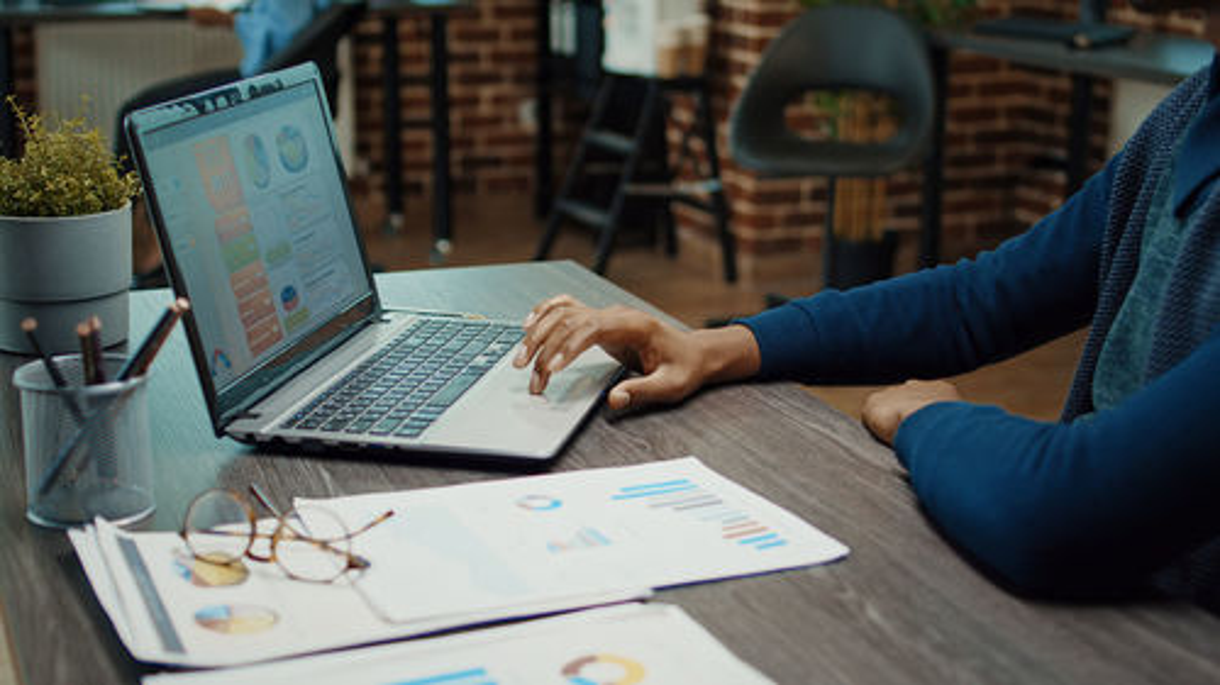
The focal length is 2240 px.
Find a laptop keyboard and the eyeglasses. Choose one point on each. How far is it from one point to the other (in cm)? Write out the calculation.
Laptop keyboard: at (408, 379), depth ≈ 157.1 cm
Eyeglasses: at (284, 539), depth ≈ 129.5 cm
Gap across the image ≈ 10.0 cm
Depth gap = 157.1 − 129.5 = 27.6 cm
Total distance = √(gap across the image² + depth gap²) = √(10.0² + 27.6²) = 29.4 cm
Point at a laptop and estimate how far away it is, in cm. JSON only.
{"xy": [325, 293], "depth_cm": 163.0}
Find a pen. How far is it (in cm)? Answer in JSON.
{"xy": [115, 405], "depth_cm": 131.3}
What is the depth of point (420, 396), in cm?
153.3
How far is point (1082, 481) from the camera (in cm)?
127.9
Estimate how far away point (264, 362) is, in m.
1.512
